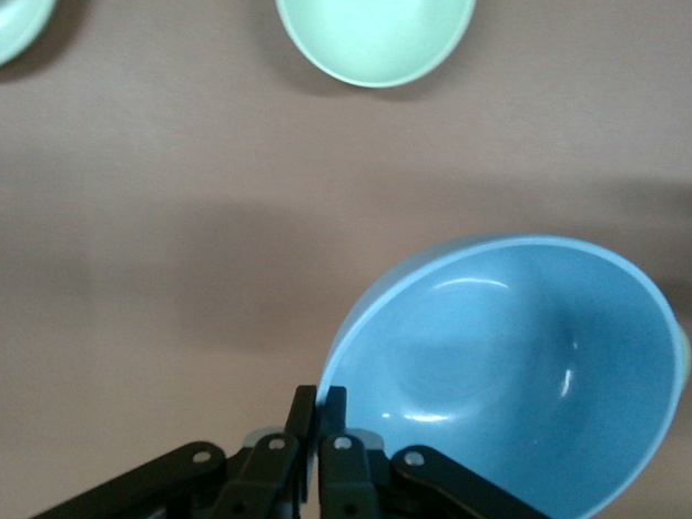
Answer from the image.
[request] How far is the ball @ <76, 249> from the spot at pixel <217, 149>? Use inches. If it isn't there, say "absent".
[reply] absent
